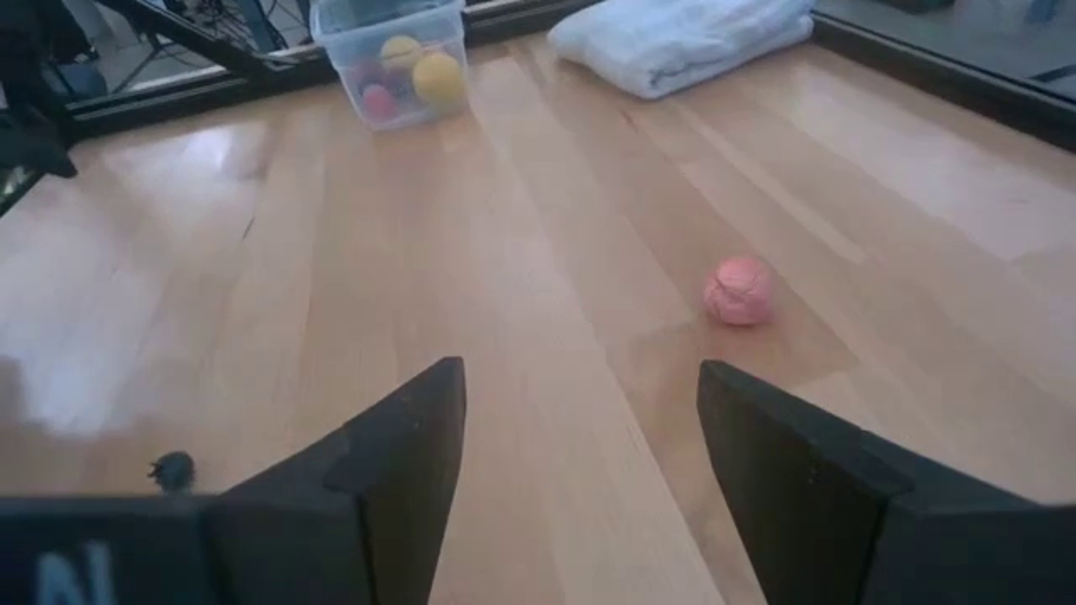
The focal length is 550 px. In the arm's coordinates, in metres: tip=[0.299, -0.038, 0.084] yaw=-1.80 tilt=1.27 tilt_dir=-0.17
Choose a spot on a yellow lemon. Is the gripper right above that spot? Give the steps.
Yellow lemon: pixel (439, 83)
Going straight down, the gripper lands at: (625, 600)
Offset right in the picture ≈ -0.105 m
Offset up in the picture ≈ 0.387 m
Picture right, in the arm's axes = (cos(yaw), sin(yaw)) = (cos(-1.80), sin(-1.80)) = (-0.227, -0.974)
Picture up, in the arm's axes = (-sin(yaw), cos(yaw)) = (0.974, -0.227)
Move = offset right × picture right + offset up × picture up = -0.105 × (-0.227, -0.974) + 0.387 × (0.974, -0.227) = (0.401, 0.014) m
New position = tip + move = (0.299, -0.038) + (0.401, 0.014) = (0.700, -0.024) m
Distance to move = √(0.401² + 0.014²) = 0.401 m
Lined up (within 0.02 m)? 0.401 ≥ 0.02, so no
